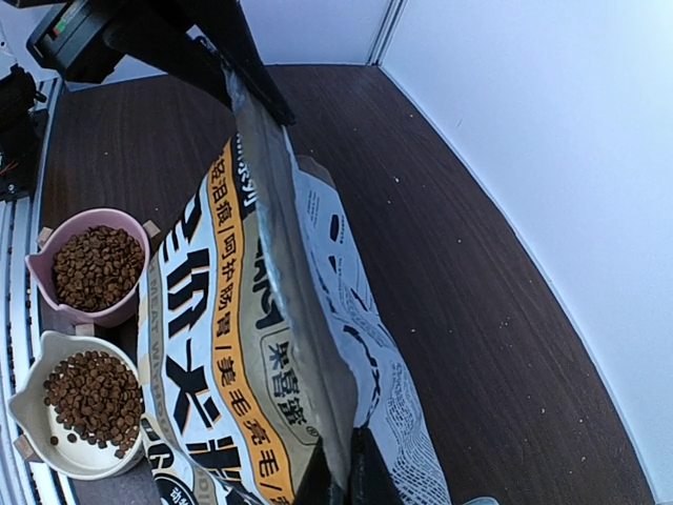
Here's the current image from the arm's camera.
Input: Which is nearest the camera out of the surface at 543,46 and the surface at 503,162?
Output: surface at 543,46
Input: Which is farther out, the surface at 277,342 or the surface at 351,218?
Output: surface at 351,218
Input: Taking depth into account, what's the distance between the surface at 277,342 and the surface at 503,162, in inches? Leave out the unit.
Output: 24
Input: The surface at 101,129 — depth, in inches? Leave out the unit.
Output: 18
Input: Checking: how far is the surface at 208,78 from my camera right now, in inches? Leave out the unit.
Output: 5
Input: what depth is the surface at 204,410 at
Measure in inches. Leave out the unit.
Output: 5
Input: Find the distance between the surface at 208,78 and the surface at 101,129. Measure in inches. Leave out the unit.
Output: 19
